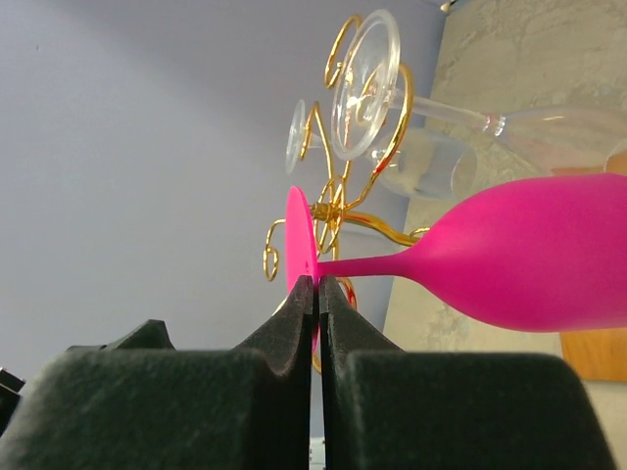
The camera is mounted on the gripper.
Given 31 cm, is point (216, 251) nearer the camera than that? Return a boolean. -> False
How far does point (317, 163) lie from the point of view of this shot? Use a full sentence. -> In this image, the depth of point (317, 163) is roughly 76 cm.
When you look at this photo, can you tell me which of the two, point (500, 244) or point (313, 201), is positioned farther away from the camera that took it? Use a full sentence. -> Of point (500, 244) and point (313, 201), the one farther from the camera is point (313, 201).
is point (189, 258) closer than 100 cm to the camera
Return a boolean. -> True
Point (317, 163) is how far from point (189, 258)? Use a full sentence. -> Going straight from point (189, 258) to point (317, 163) covers 31 cm.
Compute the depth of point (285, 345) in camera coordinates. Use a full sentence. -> Point (285, 345) is at a depth of 8 cm.
